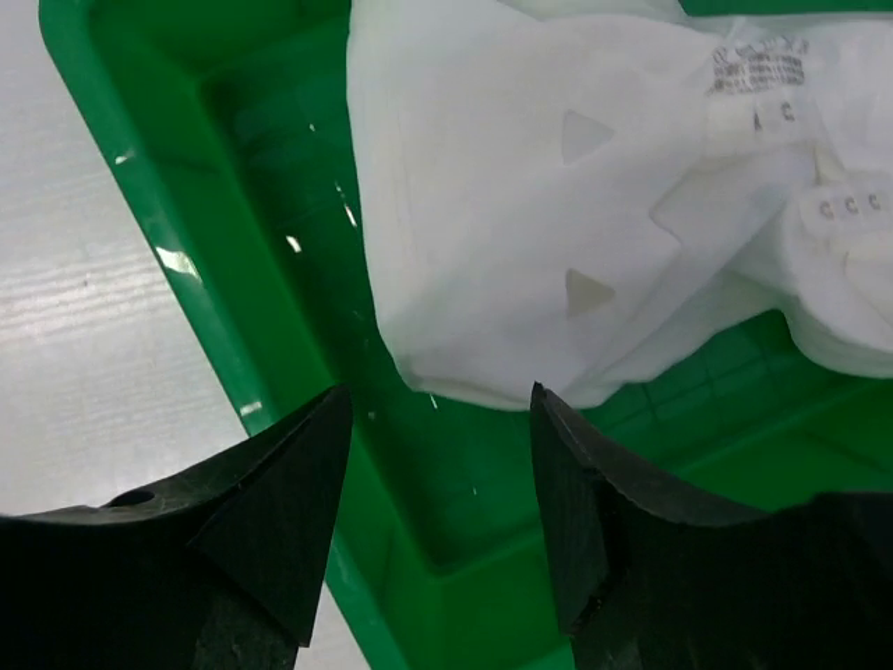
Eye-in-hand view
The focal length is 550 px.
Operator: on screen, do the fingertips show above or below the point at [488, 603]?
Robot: above
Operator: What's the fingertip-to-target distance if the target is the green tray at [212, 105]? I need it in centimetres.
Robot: 13.5 cm
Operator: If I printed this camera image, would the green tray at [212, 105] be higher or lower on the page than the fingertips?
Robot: higher
